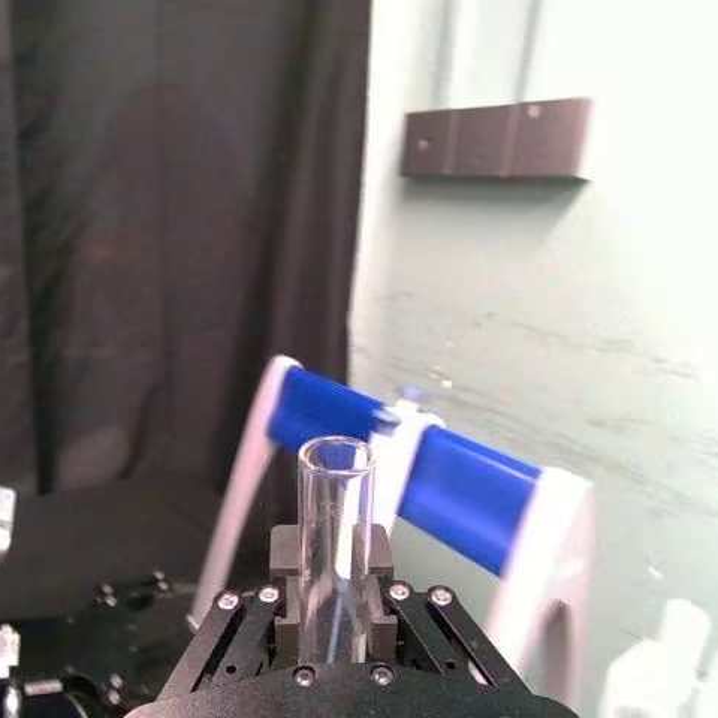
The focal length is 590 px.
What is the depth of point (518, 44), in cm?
71.8
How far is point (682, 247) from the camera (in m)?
0.61
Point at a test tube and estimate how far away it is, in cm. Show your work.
Pixel: (335, 497)
Edges: (299, 550), (368, 550)
Apparent size = 368 - 299 = 69 px
Physical size ≈ 1.6 cm
Depth = focal length * physical size / apparent size = 590 * 1.6 / 69 = 13.7 cm
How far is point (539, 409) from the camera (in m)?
0.77
